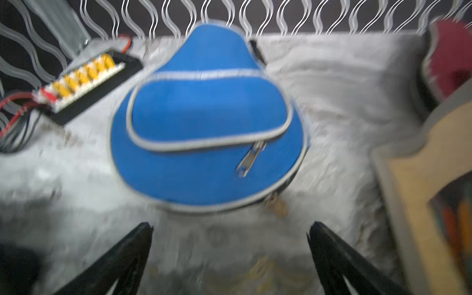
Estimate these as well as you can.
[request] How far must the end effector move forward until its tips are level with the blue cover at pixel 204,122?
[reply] 6.9 cm in the pointing direction.
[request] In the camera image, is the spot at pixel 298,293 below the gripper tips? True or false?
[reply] True.
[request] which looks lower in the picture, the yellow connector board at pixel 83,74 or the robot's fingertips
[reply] In the picture, the robot's fingertips appear lower than the yellow connector board at pixel 83,74.
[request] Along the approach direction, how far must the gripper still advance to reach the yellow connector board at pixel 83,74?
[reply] Approximately 18.1 cm.
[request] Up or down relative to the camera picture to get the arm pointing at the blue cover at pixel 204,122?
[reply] Move the hand up.
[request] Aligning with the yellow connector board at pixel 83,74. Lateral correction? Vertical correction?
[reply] Translate 20.7 cm left and 6.2 cm up.
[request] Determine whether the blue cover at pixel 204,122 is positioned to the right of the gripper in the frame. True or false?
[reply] False
